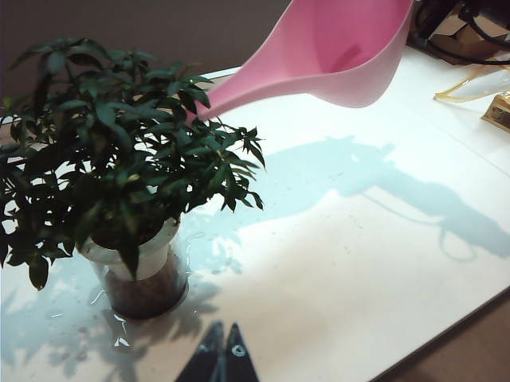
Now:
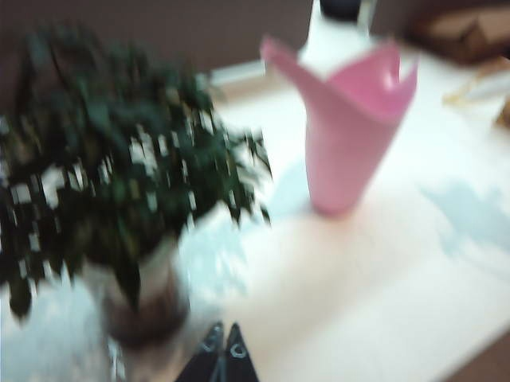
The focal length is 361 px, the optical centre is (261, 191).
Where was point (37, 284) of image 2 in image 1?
[52, 261]
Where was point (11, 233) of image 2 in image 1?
[29, 213]
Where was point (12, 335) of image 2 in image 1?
[25, 305]
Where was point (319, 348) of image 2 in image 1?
[305, 325]
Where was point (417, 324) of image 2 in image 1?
[396, 305]
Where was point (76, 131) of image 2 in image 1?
[88, 127]
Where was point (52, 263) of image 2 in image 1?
[65, 240]
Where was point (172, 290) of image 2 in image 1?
[171, 270]
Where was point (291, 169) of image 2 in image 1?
[286, 159]
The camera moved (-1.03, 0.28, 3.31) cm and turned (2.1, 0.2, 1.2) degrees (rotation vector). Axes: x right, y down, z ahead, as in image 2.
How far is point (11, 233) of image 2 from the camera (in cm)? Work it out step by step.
In image 1: (29, 213)
Lens distortion: small
Without the rotation = (29, 213) rotated by (-2.1, -0.2, -1.2) degrees = (27, 231)
Shift in x = 27 - 11 = 16 px
Pixels from centre = 27 - 261 = -234 px
Depth = (focal length * move right - pixels from centre * move ahead) / shift = (361 * (-1.03) - (-234) * 3.31) / 16 = (-371.83 - (-774.54)) / 16 = 402.71 / 16 = 25.2 cm
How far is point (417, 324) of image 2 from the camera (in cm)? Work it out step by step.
In image 1: (396, 305)
Lens distortion: small
Without the rotation = (396, 305) rotated by (-2.1, -0.2, -1.2) degrees = (399, 317)
Shift in x = 399 - 417 = -18 px
Pixels from centre = 399 - 261 = 138 px
Depth = (focal length * move right - pixels from centre * move ahead) / shift = (361 * (-1.03) - 138 * 3.31) / (-18) = (-371.83 - 456.78) / (-18) = -828.61 / (-18) = 46.0 cm
